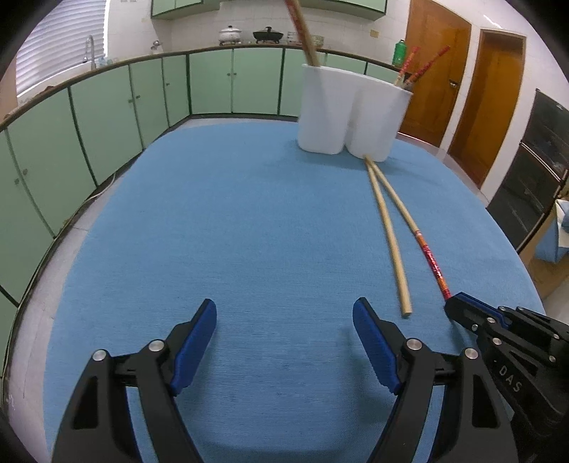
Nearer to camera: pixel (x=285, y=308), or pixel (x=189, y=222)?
pixel (x=285, y=308)
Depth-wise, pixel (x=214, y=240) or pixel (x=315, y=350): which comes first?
pixel (x=315, y=350)
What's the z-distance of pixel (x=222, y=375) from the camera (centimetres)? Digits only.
10
